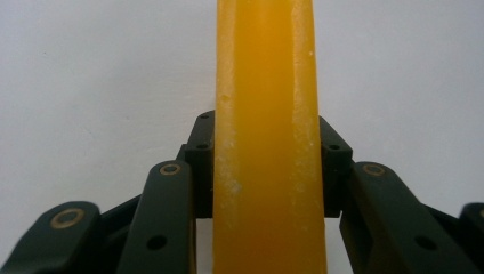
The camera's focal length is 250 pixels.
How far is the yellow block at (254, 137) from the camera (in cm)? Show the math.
Physical span ≈ 3.2 cm
Edges: (216, 137), (319, 137)
Apparent span = 319 − 216 = 103 px
Distance = focal length × physical span ÷ apparent span = 250 × 3.2 ÷ 103 = 7.8 cm
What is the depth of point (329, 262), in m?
0.130
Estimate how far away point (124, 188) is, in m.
0.124
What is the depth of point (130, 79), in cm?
13.3
